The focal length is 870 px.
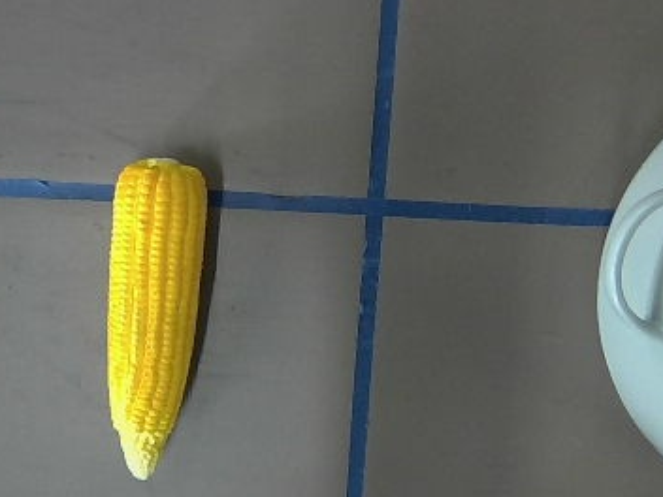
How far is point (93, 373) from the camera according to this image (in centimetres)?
51.4

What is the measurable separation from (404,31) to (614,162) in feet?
0.461

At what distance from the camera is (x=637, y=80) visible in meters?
0.492

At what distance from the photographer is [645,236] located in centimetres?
40.8

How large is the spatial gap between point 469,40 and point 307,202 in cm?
12.7

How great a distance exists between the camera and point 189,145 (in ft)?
1.611

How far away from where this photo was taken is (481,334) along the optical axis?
0.517m

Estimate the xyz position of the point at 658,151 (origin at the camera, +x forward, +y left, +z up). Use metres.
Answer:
(0.451, -0.165, 0.049)

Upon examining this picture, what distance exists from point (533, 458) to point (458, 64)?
9.37 inches

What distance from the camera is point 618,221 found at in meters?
0.453

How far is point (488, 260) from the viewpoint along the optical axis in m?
0.509

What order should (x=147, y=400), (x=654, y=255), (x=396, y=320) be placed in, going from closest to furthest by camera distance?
(x=654, y=255) → (x=147, y=400) → (x=396, y=320)

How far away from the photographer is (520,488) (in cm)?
53.5

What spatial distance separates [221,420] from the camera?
52.2 centimetres

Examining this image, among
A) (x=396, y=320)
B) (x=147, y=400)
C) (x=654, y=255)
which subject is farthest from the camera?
(x=396, y=320)

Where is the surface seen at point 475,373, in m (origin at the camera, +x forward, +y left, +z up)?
(0.521, -0.085, -0.074)

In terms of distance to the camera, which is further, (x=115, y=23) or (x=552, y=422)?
(x=552, y=422)

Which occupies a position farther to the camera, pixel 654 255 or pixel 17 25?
pixel 17 25

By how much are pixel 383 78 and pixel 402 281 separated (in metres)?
0.117

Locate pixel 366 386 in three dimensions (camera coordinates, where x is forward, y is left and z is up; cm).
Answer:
(52.1, -2.0, -8.2)

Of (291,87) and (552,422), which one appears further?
(552,422)

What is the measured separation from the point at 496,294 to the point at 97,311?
0.768ft

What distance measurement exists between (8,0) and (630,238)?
34.9 centimetres
